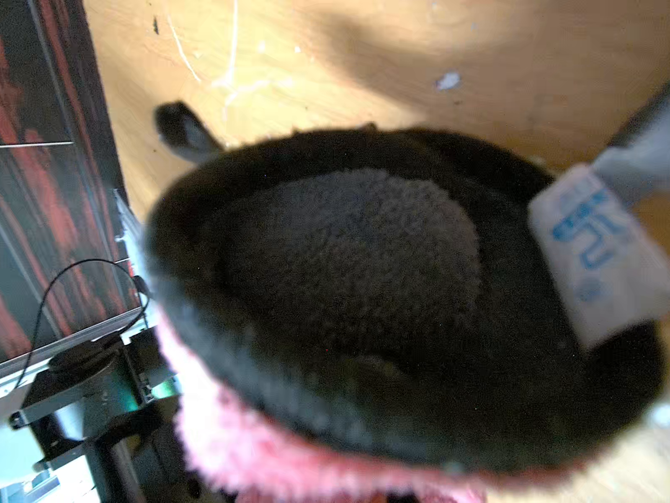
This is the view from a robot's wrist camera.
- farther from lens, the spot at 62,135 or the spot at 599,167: The spot at 62,135.
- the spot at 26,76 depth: 373 mm.
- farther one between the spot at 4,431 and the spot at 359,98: The spot at 4,431.
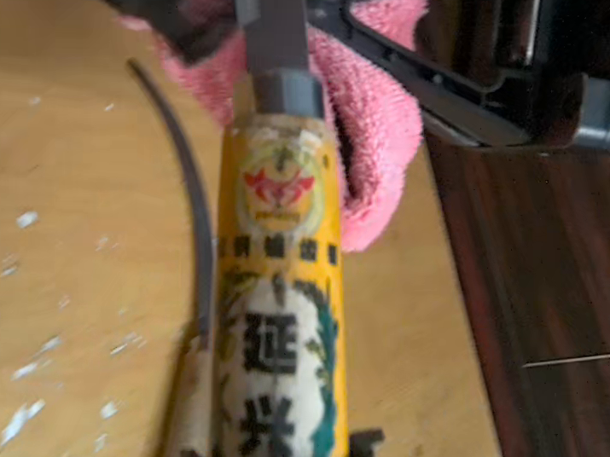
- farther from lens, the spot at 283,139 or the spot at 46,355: The spot at 46,355.
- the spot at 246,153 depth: 87 mm.
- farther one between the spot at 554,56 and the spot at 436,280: The spot at 436,280.
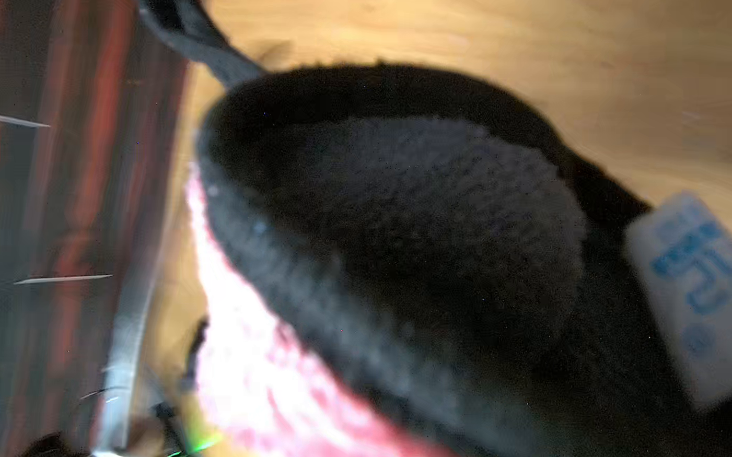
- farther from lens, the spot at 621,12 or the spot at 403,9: The spot at 403,9.
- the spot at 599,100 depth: 201 mm.
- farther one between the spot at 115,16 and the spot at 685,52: The spot at 115,16.
